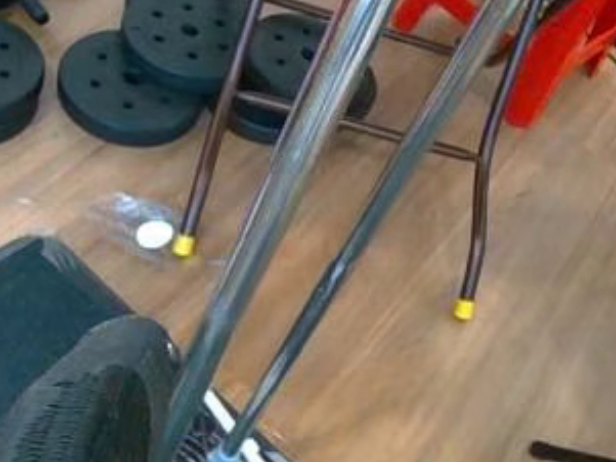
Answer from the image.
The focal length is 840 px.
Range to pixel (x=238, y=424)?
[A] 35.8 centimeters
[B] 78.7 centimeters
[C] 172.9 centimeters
[B] 78.7 centimeters
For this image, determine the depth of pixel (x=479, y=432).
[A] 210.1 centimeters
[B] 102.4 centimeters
[B] 102.4 centimeters
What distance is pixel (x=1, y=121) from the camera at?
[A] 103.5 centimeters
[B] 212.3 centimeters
[A] 103.5 centimeters
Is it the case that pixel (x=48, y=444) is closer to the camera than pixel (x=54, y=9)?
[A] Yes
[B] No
[A] Yes
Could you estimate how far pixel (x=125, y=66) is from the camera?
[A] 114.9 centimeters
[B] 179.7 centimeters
[A] 114.9 centimeters
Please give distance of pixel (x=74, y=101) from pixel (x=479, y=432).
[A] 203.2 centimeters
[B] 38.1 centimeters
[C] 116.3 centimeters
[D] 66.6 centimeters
[D] 66.6 centimeters
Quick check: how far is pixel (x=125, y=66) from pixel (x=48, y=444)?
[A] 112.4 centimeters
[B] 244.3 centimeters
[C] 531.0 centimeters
[A] 112.4 centimeters
